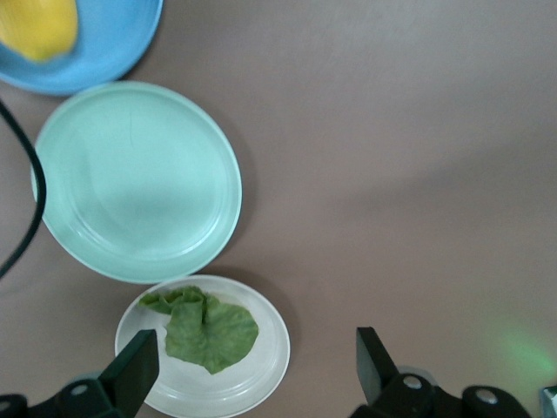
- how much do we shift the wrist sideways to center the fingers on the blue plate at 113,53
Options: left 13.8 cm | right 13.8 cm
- left 13.8 cm
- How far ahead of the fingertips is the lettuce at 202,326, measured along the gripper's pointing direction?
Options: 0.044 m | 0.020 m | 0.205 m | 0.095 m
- 0.205 m
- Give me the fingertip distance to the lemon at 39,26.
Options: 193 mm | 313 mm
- 313 mm
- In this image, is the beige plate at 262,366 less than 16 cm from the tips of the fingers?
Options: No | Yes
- No
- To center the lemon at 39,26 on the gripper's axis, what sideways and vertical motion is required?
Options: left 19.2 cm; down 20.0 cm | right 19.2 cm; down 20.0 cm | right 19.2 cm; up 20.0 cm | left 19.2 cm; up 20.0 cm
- left 19.2 cm; up 20.0 cm
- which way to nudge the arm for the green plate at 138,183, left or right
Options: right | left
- left
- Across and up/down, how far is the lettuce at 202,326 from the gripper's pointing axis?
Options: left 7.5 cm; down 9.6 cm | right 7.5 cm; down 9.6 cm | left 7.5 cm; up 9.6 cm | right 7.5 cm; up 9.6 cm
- left 7.5 cm; down 9.6 cm
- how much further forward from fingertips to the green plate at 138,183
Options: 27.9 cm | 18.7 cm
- 18.7 cm
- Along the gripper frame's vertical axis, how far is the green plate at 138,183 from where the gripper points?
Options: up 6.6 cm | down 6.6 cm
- up 6.6 cm
